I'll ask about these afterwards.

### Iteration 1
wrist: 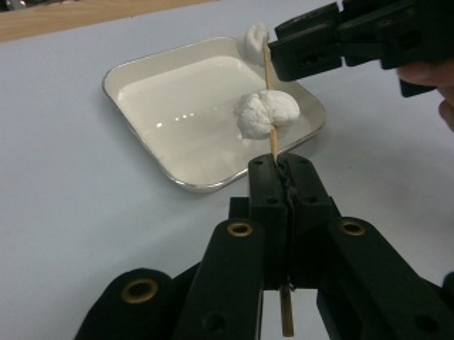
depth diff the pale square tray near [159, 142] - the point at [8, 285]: 7.0 centimeters
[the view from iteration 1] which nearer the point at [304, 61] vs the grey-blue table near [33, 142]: the point at [304, 61]

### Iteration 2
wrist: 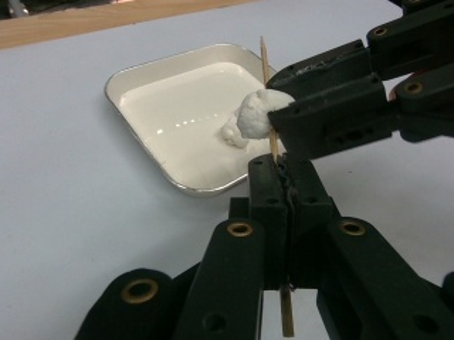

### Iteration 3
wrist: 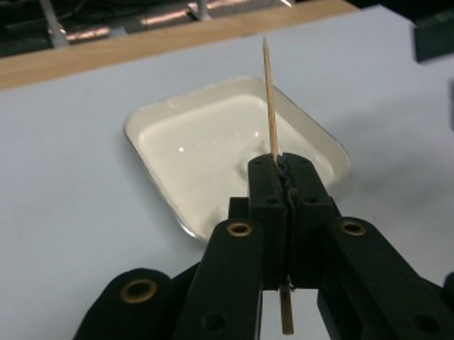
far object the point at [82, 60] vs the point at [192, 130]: the point at [82, 60]
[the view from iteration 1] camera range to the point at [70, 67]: 29.5 centimeters
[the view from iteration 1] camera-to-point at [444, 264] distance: 20.5 centimeters
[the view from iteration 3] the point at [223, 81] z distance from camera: 34.0 centimeters
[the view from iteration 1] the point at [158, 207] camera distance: 21.4 centimeters
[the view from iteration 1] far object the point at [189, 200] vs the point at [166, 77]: the point at [166, 77]
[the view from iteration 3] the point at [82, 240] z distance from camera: 21.4 centimeters
